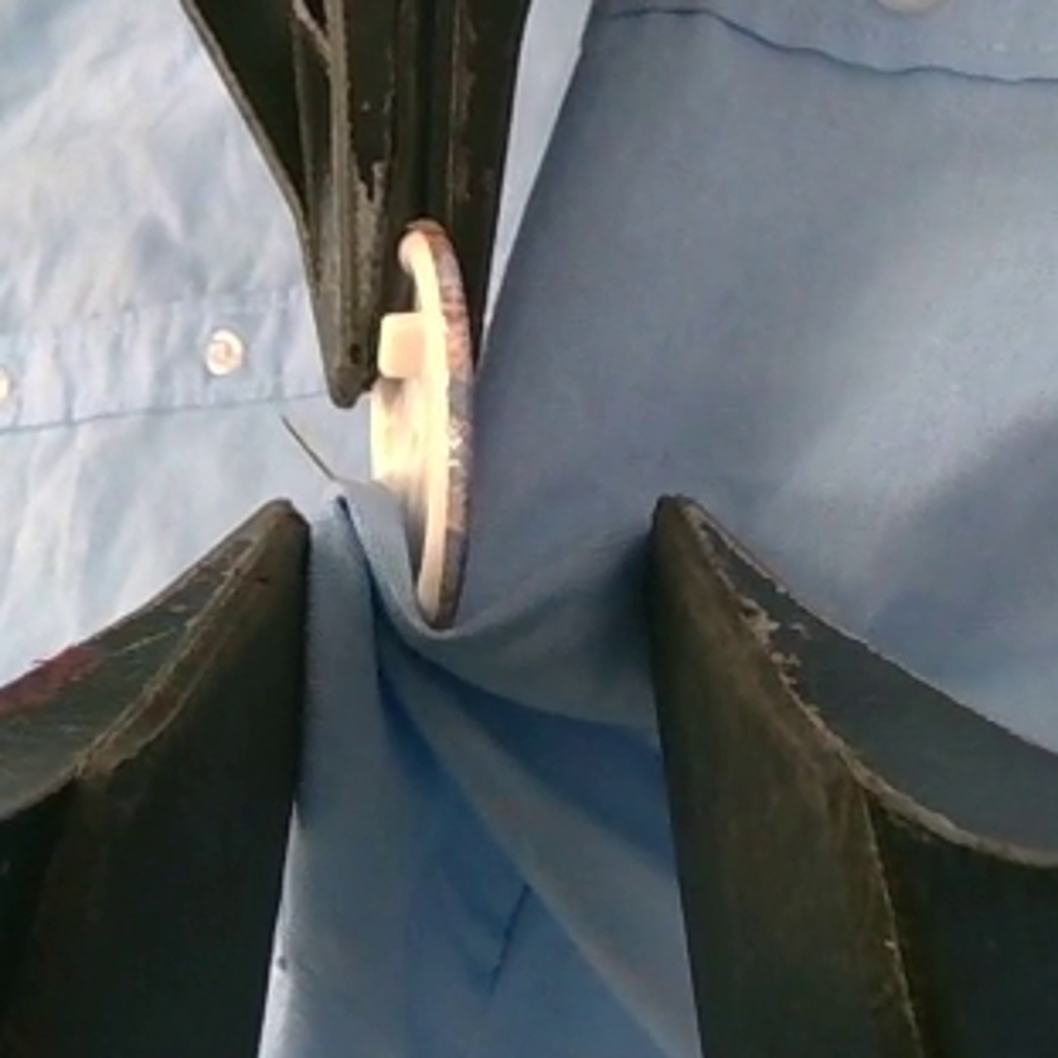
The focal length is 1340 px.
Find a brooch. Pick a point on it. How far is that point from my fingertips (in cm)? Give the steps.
Where the fingertips would meet: pixel (480, 533), depth ≈ 14.9 cm
Brooch: pixel (430, 409), depth ≈ 13.5 cm
Forward = object depth - fingertip depth = 13.5 - 14.9 = -1.4 cm
Right of the fingertips ≈ -0.5 cm
Down from the fingertips ≈ -1.4 cm
Distance = sqrt(forward^2 + right^2 + down^2) = sqrt((-1.4)^2 + (-0.5)^2 + (-1.4)^2) = 2.0 cm
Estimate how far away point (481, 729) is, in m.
0.151
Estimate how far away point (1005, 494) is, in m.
0.159
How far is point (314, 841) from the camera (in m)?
0.140
